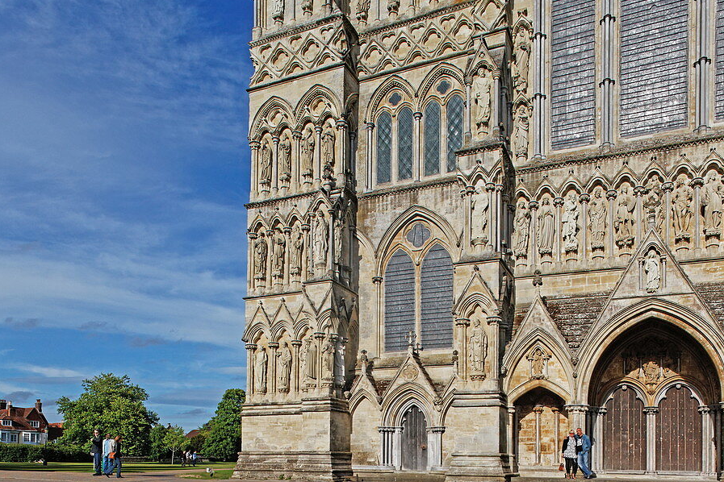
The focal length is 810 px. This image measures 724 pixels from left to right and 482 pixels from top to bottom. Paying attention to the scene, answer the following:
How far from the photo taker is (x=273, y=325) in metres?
28.1

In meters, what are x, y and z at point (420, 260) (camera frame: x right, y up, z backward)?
(1.98, -0.67, -27.49)

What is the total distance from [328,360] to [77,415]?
1854 inches

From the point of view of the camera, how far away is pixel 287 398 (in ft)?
90.4

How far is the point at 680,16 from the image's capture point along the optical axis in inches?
978

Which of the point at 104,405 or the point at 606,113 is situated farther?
the point at 104,405

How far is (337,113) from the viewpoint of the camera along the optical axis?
2844 cm

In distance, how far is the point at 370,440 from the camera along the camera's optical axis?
26571mm

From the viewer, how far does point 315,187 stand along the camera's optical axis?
28547mm

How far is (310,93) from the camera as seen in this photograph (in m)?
29.2

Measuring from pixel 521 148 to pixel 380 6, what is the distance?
7.76 metres

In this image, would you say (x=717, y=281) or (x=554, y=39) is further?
(x=554, y=39)

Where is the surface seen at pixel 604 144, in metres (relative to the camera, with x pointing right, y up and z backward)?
(7.64, 3.04, -25.22)

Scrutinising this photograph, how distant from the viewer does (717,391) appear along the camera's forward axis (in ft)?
73.2

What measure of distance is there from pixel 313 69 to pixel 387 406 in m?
12.2

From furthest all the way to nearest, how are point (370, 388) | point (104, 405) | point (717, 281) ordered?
point (104, 405) > point (370, 388) > point (717, 281)

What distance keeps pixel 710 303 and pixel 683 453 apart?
14.5 ft

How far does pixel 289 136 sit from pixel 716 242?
1507cm

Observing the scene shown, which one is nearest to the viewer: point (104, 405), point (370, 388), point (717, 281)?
point (717, 281)

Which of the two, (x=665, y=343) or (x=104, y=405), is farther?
(x=104, y=405)

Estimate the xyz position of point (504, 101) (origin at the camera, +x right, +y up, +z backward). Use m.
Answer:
(4.64, 4.57, -26.17)

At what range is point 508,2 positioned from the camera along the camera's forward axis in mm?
26810

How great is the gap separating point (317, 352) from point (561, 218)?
9024 millimetres
